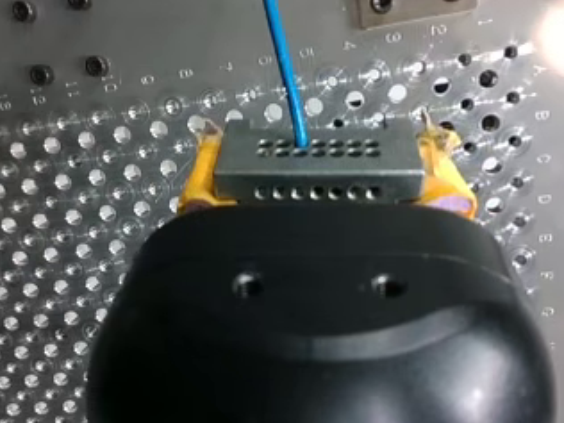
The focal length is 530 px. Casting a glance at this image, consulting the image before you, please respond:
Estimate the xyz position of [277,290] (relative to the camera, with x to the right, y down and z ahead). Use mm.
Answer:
(-1, 11, 77)

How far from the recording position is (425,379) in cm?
6.8

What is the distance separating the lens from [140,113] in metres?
0.28

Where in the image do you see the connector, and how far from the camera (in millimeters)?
(315, 165), 121 millimeters

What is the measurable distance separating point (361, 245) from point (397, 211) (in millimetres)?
12

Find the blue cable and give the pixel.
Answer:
(284, 68)

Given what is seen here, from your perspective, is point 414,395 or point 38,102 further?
point 38,102

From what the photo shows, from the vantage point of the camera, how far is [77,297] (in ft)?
1.03

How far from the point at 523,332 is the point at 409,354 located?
0.066 ft

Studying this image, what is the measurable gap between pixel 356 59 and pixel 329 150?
139 millimetres

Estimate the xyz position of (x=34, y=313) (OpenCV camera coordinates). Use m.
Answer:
(-0.146, 0.060, 0.322)

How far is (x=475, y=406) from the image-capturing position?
7.0 centimetres

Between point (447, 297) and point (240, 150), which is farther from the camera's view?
point (240, 150)

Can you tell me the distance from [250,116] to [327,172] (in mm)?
154

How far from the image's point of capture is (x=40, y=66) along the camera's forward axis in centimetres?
27.2

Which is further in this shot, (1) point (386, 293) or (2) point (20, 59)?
(2) point (20, 59)

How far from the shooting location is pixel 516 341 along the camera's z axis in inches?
2.94

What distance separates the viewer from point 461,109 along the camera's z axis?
0.25 metres

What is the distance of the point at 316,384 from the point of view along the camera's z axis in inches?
2.64
